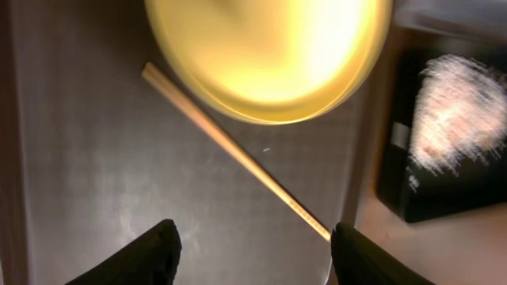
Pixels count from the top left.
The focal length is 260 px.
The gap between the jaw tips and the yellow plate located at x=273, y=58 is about 6in.
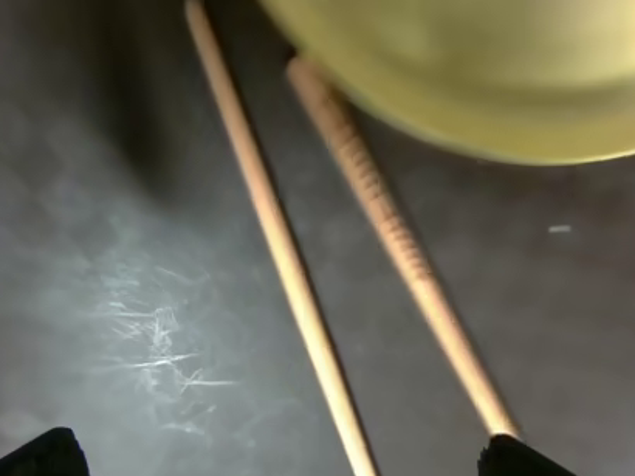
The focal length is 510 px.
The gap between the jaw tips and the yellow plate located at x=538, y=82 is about 5in.
